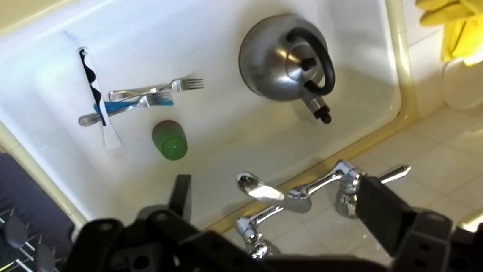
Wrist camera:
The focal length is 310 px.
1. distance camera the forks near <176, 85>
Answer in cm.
About 71.3 centimeters
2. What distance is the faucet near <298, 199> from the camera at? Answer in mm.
About 490 millimeters
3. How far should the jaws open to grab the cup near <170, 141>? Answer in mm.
About 69 millimeters
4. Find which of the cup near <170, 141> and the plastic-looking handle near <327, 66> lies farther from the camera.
The cup
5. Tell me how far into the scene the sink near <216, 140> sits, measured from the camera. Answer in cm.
About 79.0 centimeters
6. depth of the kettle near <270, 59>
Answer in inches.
About 26.1 inches
